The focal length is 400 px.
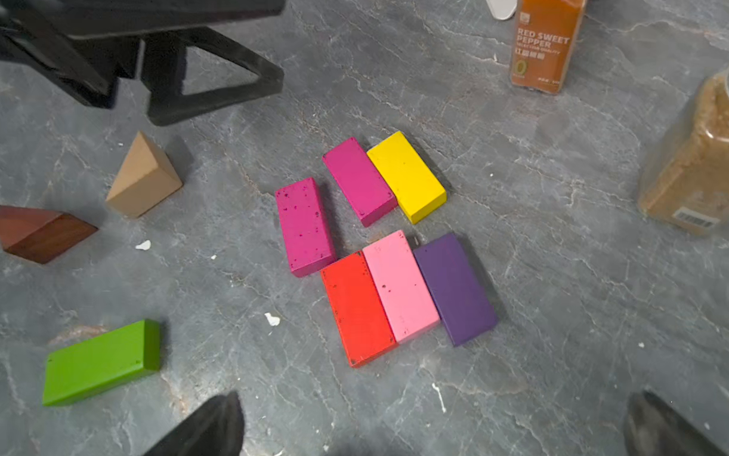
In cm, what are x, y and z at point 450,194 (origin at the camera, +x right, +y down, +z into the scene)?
(6.3, -2.3, 28.3)

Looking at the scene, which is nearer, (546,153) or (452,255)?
(452,255)

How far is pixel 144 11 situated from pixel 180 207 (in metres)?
0.195

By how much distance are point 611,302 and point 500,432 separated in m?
0.099

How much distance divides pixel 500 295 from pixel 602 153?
127mm

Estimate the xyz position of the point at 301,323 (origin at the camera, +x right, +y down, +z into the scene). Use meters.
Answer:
(-0.037, 0.056, 0.277)

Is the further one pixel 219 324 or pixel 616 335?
pixel 219 324

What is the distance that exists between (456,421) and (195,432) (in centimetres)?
17.9

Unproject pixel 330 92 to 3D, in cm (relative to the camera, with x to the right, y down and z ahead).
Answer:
(-2.7, -10.9, 34.3)

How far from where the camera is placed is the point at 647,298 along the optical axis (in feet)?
0.747

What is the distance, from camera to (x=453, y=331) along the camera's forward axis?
236 millimetres

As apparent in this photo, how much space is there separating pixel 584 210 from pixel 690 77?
0.146 m

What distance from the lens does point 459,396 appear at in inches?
9.34

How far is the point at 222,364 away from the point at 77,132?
0.245 m

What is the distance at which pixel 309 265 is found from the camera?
27.4 centimetres

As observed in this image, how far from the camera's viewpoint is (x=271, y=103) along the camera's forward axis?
35.2cm

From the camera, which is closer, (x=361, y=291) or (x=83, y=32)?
(x=83, y=32)

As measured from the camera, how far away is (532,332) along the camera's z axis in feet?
0.782

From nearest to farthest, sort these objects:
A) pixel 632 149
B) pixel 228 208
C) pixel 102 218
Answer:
pixel 632 149
pixel 228 208
pixel 102 218

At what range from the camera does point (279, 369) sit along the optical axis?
0.269 metres

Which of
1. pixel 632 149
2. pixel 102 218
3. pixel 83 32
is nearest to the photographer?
pixel 83 32

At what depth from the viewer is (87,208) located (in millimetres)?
351

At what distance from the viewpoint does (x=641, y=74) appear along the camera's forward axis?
0.918ft
